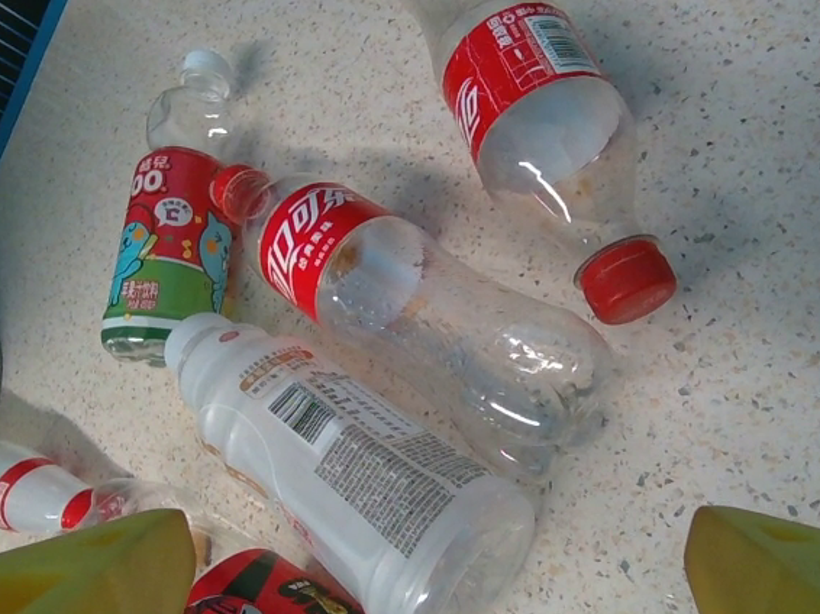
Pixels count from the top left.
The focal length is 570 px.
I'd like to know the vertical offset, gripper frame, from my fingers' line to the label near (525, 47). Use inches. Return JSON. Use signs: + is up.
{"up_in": 2.9}

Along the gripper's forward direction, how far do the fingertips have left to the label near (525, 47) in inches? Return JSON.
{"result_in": 6.6}

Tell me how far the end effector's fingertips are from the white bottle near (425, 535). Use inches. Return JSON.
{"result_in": 3.5}

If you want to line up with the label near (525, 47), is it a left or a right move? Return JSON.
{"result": "right"}

